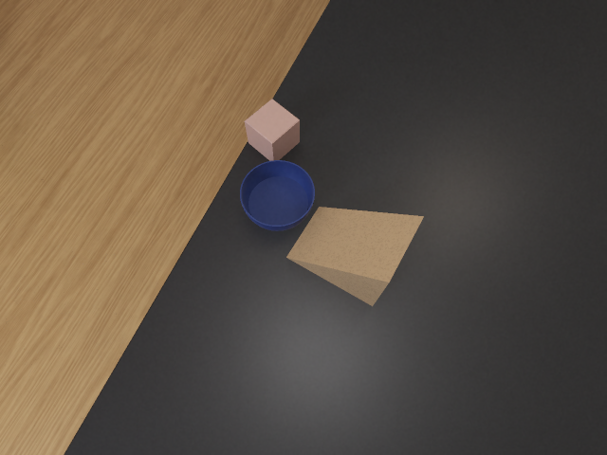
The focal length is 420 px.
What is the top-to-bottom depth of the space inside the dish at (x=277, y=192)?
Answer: 0.9 inches
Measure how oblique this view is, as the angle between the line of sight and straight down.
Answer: 23 deg
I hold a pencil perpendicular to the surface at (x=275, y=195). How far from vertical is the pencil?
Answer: 0 deg
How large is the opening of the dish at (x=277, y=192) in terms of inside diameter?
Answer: 3.0 inches
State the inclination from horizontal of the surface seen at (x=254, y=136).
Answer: 89 deg
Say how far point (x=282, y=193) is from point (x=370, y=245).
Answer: 5.2 inches
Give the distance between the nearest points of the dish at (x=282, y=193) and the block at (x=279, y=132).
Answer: 0.5 inches
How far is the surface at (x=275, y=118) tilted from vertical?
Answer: 90 deg
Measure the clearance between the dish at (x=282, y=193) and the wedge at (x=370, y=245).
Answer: 0.3 inches
